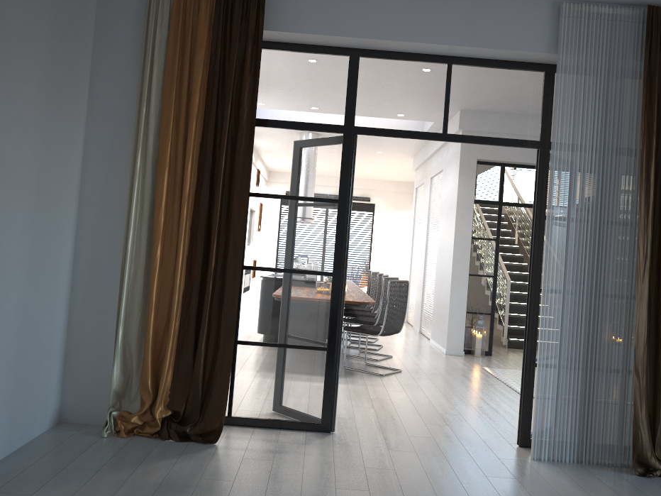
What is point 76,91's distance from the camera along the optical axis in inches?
157

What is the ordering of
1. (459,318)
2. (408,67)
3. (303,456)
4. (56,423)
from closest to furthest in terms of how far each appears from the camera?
(303,456)
(56,423)
(408,67)
(459,318)

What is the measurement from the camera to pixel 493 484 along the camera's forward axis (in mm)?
3621

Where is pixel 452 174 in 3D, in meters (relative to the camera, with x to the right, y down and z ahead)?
(1.76, -1.07, 9.08)

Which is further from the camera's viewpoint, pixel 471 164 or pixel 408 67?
pixel 471 164

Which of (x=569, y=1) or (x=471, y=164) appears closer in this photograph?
(x=569, y=1)

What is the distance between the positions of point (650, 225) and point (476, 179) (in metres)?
4.83

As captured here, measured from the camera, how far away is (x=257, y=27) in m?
4.11

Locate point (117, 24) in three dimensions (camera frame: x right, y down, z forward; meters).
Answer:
(-1.43, -1.50, 4.19)

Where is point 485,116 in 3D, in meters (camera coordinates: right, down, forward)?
(1.10, -0.93, 4.44)

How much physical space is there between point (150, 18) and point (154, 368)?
2.30m

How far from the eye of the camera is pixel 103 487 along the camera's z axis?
314 cm

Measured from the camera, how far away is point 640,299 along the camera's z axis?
4.02 metres

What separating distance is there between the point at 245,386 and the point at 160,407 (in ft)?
2.05

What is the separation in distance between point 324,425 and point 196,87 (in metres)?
2.45

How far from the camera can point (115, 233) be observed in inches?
164

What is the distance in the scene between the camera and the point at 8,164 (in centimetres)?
321

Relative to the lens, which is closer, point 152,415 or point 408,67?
point 152,415

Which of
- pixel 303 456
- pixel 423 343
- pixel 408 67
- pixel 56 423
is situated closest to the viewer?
pixel 303 456

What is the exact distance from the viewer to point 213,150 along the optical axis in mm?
4108

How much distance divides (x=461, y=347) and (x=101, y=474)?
20.0 feet

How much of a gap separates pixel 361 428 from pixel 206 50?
112 inches

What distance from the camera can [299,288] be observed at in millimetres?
4408
